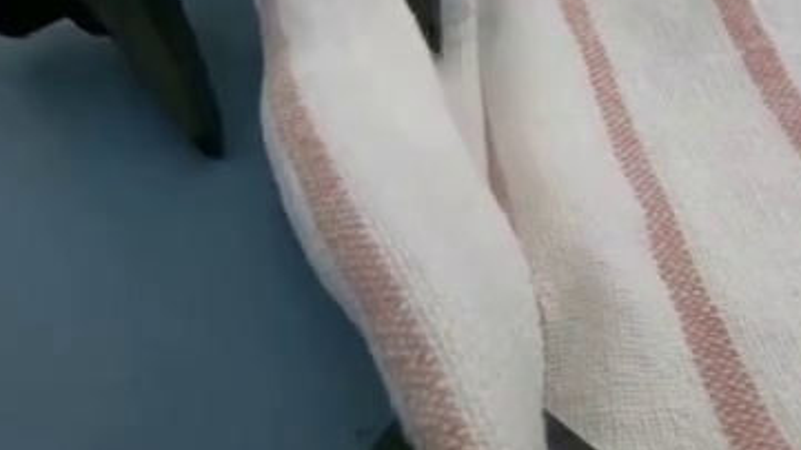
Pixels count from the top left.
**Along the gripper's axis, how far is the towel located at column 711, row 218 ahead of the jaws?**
36 mm

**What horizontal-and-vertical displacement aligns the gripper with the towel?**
46 mm to the right, 22 mm up

